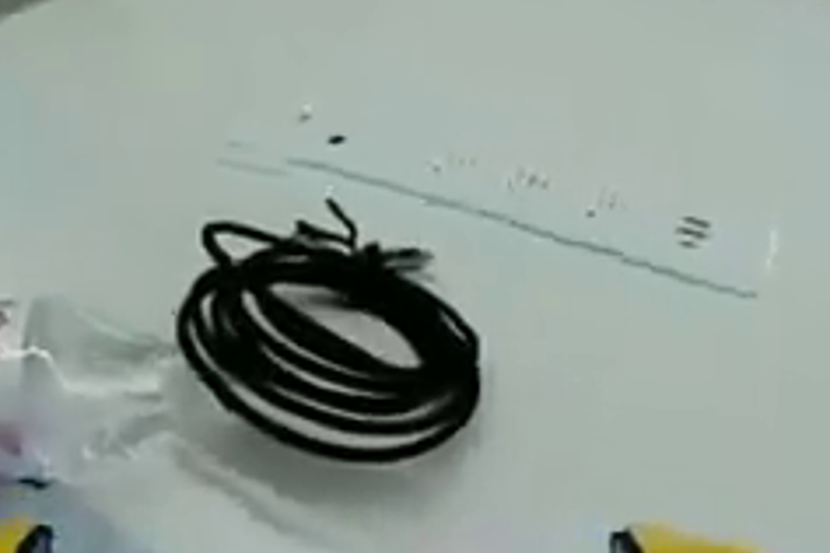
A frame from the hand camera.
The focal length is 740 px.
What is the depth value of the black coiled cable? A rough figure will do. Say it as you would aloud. twenty-three centimetres
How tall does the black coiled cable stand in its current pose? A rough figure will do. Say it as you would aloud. four centimetres
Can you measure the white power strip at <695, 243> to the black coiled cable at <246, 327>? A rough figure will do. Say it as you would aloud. twenty-one centimetres
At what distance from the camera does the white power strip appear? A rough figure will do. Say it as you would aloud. thirty-one centimetres
